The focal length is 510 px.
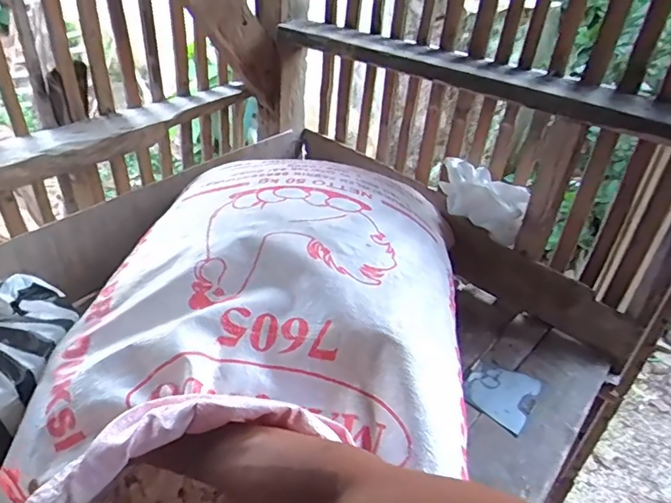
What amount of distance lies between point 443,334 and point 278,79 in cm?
70.3

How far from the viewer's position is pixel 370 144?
107.9 centimetres

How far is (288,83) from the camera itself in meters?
1.090

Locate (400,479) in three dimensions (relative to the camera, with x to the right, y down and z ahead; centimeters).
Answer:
(4.6, 16.3, 36.1)

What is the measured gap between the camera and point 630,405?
1706 millimetres

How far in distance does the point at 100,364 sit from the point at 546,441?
0.582 m

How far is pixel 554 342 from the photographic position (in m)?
0.860

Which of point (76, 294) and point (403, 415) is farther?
point (76, 294)

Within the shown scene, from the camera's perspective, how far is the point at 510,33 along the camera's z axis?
0.793m

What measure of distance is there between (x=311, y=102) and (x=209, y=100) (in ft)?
0.753

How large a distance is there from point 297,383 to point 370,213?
0.266m

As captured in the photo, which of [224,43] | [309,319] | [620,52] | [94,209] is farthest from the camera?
[620,52]

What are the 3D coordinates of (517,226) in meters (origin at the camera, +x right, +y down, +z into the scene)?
(0.310, -0.042, 0.862)

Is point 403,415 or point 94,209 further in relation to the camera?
point 94,209

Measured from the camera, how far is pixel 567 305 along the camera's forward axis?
854 mm

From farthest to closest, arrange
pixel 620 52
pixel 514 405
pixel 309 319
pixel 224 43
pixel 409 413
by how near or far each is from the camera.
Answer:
pixel 620 52
pixel 224 43
pixel 514 405
pixel 309 319
pixel 409 413

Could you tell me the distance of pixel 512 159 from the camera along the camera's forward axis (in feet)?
3.130

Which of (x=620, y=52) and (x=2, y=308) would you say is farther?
(x=620, y=52)

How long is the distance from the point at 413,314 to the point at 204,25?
0.697 m

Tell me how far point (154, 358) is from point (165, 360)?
0.017 metres

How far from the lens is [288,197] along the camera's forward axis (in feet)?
2.307

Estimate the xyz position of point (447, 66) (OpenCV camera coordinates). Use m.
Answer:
(0.184, -0.305, 0.833)

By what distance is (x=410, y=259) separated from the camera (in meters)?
0.645
